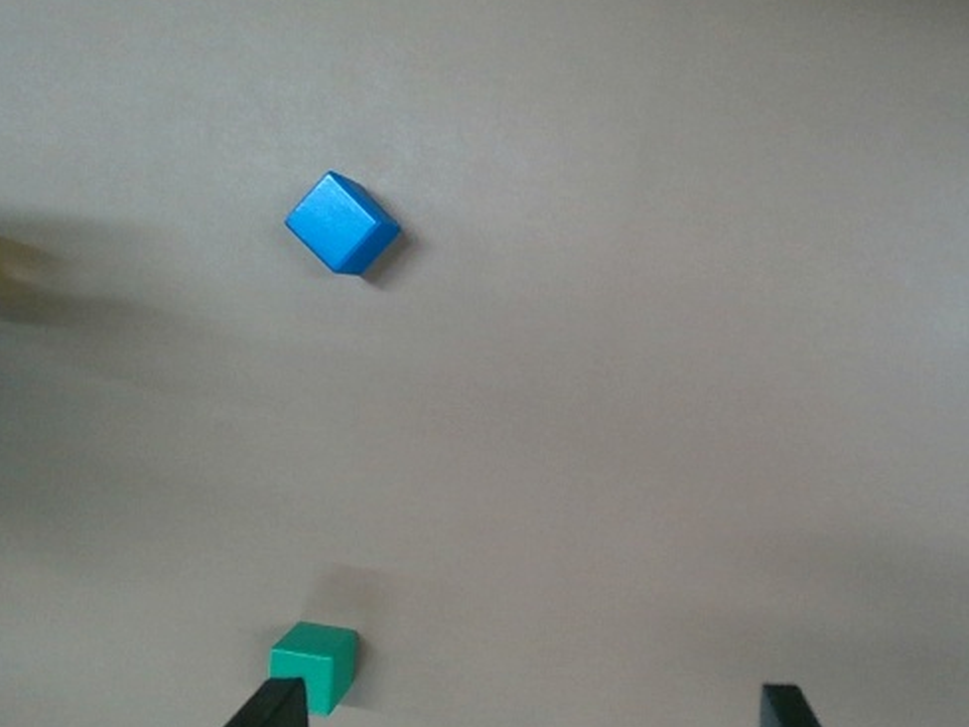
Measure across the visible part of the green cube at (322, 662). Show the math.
True span ≈ 6.5 cm
Edges: (287, 632), (350, 686)
Span in the image = √((350 - 287)² + (686 - 632)²) = 83 px
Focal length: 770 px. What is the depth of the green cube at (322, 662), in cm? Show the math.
Depth = focal length · true span / span in the image = 770 · 6.5 / 83 = 60.3 cm
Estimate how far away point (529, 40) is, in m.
0.544
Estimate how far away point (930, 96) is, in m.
0.537
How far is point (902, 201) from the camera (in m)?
0.549
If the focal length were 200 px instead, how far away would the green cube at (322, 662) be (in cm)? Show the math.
Depth = focal length · true span / span in the image = 200 · 6.5 / 83 = 15.7 cm
